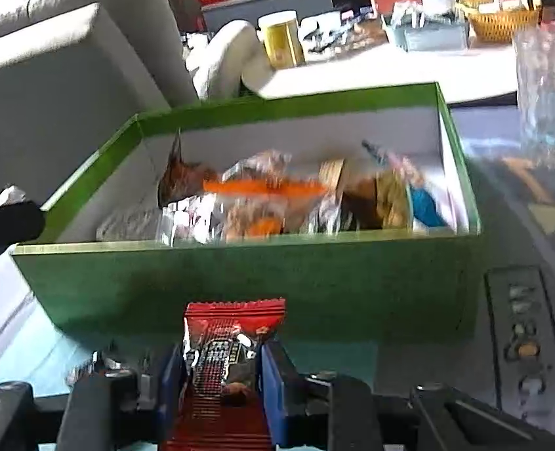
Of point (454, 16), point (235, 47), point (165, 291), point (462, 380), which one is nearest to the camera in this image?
point (462, 380)

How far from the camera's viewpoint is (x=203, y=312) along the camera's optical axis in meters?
0.133

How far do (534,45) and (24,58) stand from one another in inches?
24.36

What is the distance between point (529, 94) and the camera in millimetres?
332

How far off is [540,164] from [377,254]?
0.226 m

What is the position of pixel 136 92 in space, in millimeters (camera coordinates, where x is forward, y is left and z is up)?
(684, 206, 200)

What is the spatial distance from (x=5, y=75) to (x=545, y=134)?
677mm

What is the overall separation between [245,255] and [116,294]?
0.091 metres

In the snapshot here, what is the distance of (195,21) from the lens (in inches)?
97.86

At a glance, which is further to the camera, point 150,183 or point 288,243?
point 150,183

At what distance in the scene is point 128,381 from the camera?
9.3 cm

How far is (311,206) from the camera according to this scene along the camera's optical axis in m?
0.266

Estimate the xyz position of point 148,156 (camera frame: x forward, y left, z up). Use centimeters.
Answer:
(45.4, 12.3, 6.6)

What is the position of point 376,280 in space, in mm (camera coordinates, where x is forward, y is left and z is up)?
(229, -47, -26)

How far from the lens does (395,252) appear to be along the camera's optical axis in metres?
0.217

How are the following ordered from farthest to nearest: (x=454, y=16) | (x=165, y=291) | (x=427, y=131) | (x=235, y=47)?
(x=235, y=47) > (x=454, y=16) > (x=427, y=131) > (x=165, y=291)

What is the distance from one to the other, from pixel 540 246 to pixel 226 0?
8.209 feet

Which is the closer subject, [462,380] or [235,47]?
[462,380]

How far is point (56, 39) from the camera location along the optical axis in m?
0.575

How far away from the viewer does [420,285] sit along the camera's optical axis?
8.90 inches

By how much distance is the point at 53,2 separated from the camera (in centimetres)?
63.3

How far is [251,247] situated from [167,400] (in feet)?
0.459

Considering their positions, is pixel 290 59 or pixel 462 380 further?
pixel 290 59
